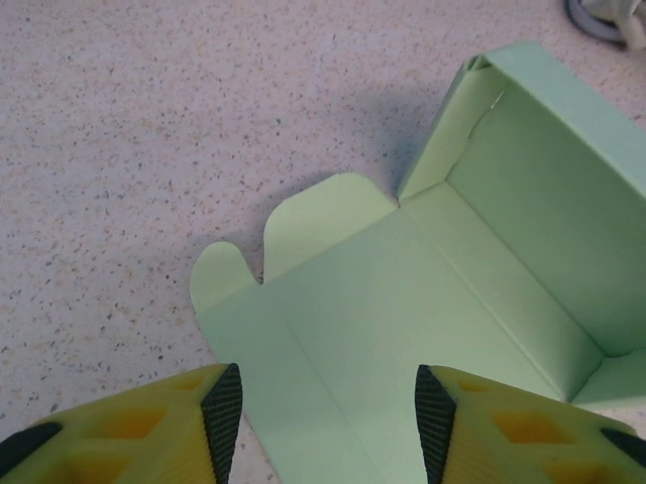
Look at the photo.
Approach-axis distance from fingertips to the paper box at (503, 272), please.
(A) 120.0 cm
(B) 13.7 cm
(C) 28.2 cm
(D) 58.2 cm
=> (B)
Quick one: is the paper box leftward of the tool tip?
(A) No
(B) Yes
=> (A)
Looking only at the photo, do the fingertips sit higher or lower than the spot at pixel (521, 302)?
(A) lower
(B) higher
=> (A)
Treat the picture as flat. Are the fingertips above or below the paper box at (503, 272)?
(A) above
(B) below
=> (B)
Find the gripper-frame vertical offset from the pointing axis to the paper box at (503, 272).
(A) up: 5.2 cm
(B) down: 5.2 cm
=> (B)
